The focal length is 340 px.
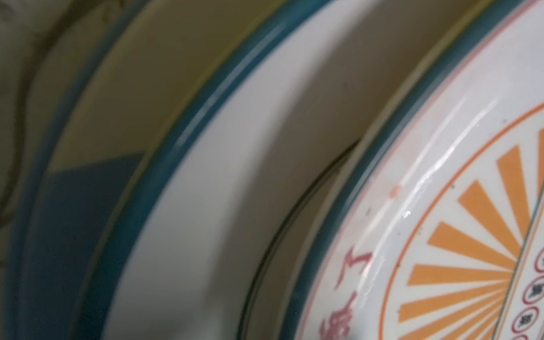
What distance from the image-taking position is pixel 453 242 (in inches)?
3.66

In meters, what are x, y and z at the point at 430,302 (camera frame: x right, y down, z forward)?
(0.051, 0.040, 0.101)

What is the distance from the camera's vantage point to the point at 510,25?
0.065 metres

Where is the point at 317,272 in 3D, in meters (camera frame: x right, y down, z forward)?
(0.010, 0.021, 0.073)

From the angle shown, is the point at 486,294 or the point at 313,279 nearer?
the point at 313,279

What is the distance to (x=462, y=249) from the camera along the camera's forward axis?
0.095 m

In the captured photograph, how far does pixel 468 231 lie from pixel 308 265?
0.054 m

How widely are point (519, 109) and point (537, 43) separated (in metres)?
0.015

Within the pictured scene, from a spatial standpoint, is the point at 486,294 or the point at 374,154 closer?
the point at 374,154

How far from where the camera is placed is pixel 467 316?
107 mm

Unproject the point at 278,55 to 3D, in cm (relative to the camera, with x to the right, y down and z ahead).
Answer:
(0.1, -1.7, 5.5)

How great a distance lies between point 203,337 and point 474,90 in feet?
0.256

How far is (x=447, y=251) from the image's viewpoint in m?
0.094

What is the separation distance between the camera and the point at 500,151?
0.083 metres

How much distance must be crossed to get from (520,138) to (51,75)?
10.9cm

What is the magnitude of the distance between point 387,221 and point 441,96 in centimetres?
3.1

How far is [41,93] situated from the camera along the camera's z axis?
7.4cm

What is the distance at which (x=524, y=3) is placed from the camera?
6.1 cm

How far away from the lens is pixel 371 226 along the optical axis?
0.080 m
